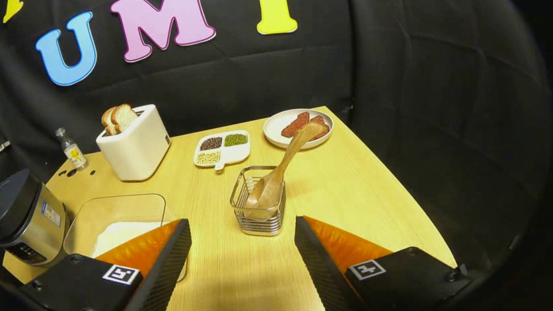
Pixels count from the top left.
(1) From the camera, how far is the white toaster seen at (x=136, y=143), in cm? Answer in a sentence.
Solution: The depth of the white toaster seen at (x=136, y=143) is 46.4 centimeters.
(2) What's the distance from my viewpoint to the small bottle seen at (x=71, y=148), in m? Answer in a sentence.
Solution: In this image, the depth of the small bottle seen at (x=71, y=148) is roughly 0.516 meters.
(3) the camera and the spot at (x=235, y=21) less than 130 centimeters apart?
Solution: Yes.
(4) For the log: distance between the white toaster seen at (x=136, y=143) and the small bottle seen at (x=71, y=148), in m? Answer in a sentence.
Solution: The 3D distance between the white toaster seen at (x=136, y=143) and the small bottle seen at (x=71, y=148) comes to 0.402 meters.
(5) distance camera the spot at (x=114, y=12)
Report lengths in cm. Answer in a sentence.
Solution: The distance from the camera to the spot at (x=114, y=12) is 41.2 centimeters.
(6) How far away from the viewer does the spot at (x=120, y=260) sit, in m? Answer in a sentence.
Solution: Measured from the camera, the spot at (x=120, y=260) is 0.073 meters away.
